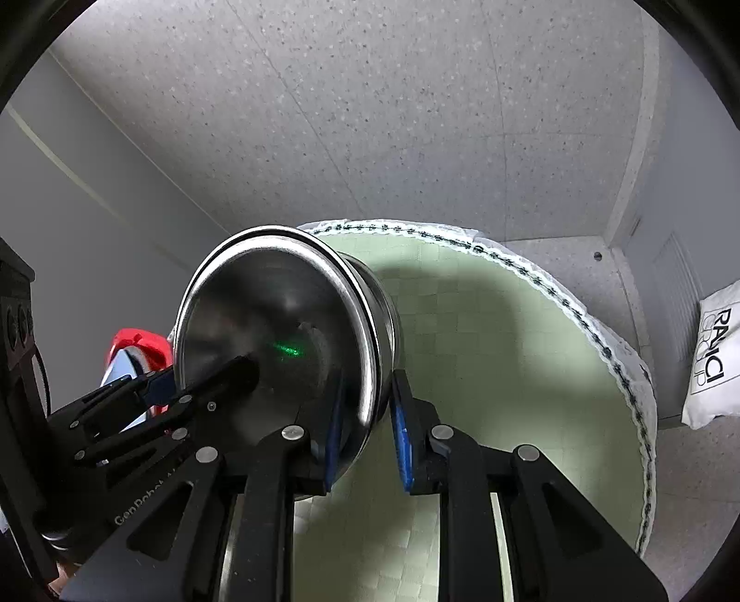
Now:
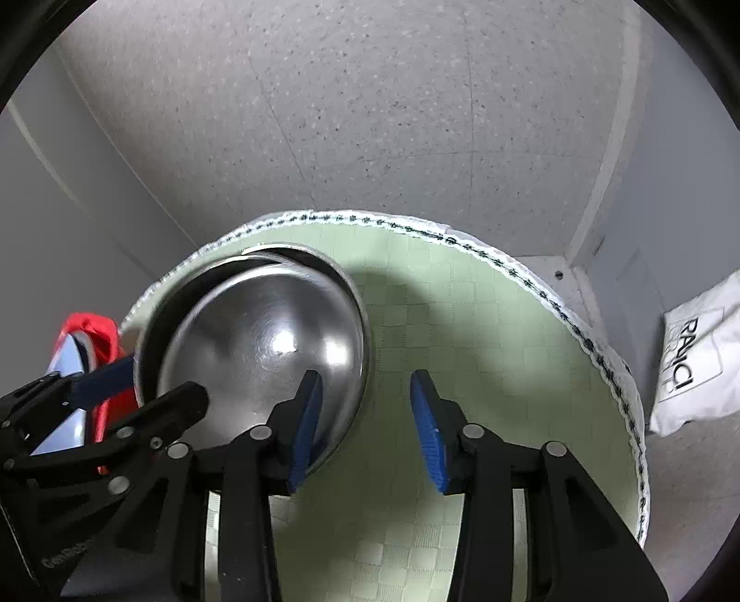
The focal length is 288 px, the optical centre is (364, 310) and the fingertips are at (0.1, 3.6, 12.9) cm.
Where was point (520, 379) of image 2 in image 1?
[540, 386]
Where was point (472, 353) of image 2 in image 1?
[497, 359]
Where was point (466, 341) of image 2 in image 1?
[492, 348]
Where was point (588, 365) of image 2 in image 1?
[605, 373]
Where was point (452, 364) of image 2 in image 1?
[478, 370]
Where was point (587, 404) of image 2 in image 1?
[602, 411]
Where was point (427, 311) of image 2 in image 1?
[455, 319]
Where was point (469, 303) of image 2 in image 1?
[495, 310]
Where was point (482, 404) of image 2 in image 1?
[503, 407]
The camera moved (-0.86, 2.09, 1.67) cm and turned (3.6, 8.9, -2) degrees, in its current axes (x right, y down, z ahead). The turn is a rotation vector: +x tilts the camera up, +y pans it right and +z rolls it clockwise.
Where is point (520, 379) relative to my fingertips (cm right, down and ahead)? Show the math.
Match in image 1: (540, 386)
Lens distortion: too large to triangulate
Depth by eye ≈ 15.6 cm
Right of the camera ≈ 9.7 cm
Down from the camera ≈ 4.3 cm
Offset = (right, down, depth) − fingertips = (9.7, 4.3, 15.6) − (0.1, 3.6, 12.9) = (9.6, 0.7, 2.7) cm
Between the fingers? no
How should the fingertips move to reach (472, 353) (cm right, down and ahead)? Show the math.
Match in image 1: (497, 359)
Lens distortion: too large to triangulate
Depth by eye ≈ 17.2 cm
Right of the camera ≈ 6.8 cm
Down from the camera ≈ 2.7 cm
Offset = (right, down, depth) − fingertips = (6.8, 2.7, 17.2) − (0.1, 3.6, 12.9) = (6.7, -0.9, 4.3) cm
Between the fingers? no
